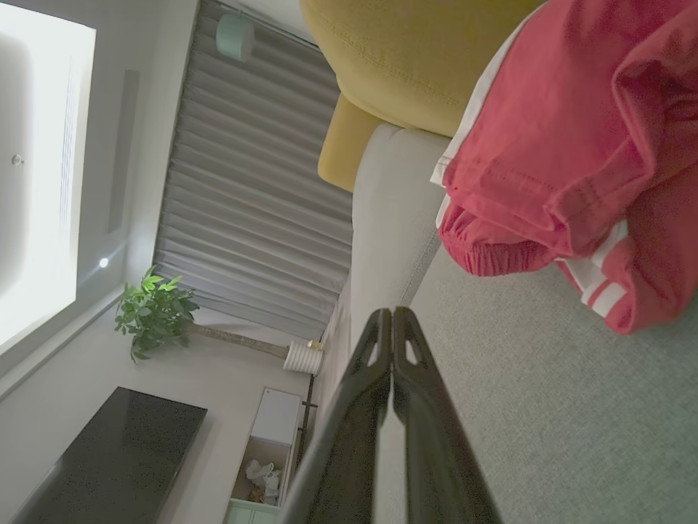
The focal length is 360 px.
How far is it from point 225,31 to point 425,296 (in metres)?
3.221

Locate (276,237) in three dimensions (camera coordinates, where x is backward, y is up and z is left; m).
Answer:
(-4.130, 0.263, 0.794)

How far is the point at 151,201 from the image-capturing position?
13.058 ft

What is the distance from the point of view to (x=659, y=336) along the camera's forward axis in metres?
0.135

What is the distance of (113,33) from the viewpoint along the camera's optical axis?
292.5cm

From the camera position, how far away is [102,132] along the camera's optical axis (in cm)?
322.0

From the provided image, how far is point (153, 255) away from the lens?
13.923ft

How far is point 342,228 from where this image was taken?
406.1cm

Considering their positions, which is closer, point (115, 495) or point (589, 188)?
point (589, 188)

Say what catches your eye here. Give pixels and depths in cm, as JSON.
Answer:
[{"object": "plant", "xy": [155, 316], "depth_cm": 345.4}]

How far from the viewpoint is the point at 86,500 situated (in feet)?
7.188

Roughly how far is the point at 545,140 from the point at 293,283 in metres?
4.254

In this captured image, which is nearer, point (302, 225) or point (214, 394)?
point (214, 394)

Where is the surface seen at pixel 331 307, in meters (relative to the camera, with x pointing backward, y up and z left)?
(-4.418, -0.562, 0.206)

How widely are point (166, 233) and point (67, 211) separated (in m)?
1.146

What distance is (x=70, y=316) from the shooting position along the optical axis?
351.7cm

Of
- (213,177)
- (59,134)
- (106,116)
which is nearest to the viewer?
(59,134)

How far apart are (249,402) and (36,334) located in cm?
181.1
